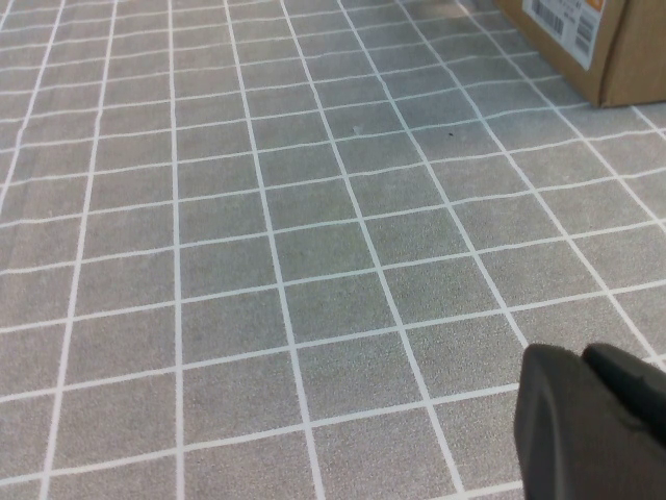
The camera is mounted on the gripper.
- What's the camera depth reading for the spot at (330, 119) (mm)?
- 409 mm
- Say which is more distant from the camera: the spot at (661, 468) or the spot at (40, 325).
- the spot at (40, 325)
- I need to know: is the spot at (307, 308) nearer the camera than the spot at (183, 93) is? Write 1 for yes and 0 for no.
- 1
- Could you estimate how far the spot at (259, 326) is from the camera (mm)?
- 283 mm
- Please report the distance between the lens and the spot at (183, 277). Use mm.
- 308 mm
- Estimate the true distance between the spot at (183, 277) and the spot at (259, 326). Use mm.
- 52 mm
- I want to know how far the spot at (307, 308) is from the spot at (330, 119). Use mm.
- 165 mm
